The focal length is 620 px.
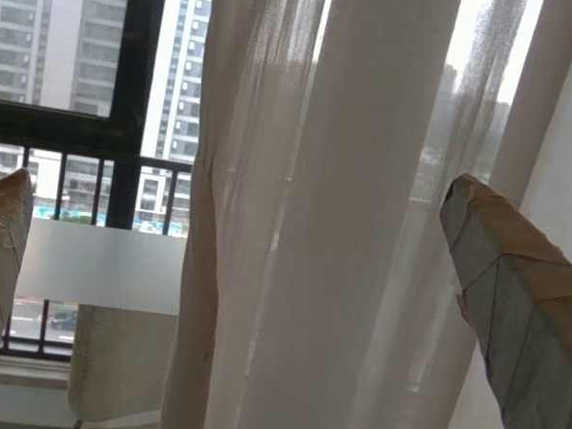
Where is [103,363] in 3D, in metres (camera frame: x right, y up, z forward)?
(-0.498, -0.410, 1.627)

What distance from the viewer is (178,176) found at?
2.065 meters

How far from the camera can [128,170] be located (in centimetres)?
205.5

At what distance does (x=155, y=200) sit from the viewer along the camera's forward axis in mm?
2116

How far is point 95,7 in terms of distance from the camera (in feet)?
6.355

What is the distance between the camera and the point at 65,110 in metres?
1.960

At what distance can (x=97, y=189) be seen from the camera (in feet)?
6.647

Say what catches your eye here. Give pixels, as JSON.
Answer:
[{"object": "sheer curtain", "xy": [322, 307]}]

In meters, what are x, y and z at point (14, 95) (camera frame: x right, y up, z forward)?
(-0.877, 0.384, 1.904)

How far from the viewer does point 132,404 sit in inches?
67.21

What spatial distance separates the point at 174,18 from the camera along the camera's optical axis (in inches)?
79.36
